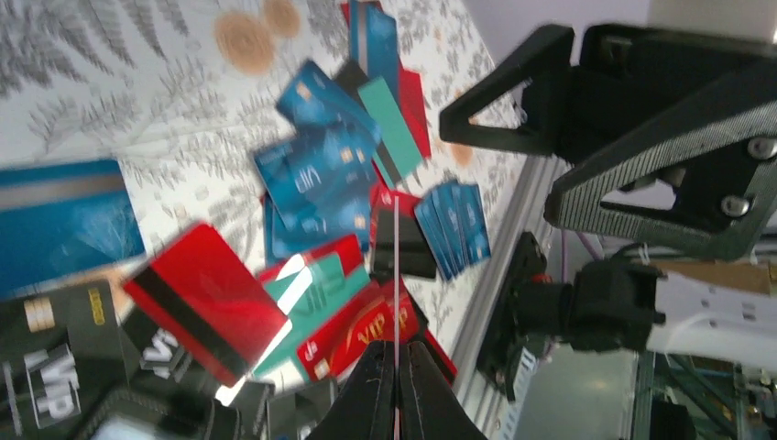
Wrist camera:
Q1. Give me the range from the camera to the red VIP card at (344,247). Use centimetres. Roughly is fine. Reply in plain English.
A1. The red VIP card at (344,247) appears at a camera distance of 30 centimetres.

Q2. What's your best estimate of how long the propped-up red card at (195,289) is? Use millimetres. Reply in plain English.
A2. The length of the propped-up red card at (195,289) is about 86 millimetres.

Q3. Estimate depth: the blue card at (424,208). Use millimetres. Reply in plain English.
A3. In this image, the depth of the blue card at (424,208) is roughly 374 millimetres.

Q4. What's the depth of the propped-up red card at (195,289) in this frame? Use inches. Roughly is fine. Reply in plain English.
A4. The depth of the propped-up red card at (195,289) is 9 inches.

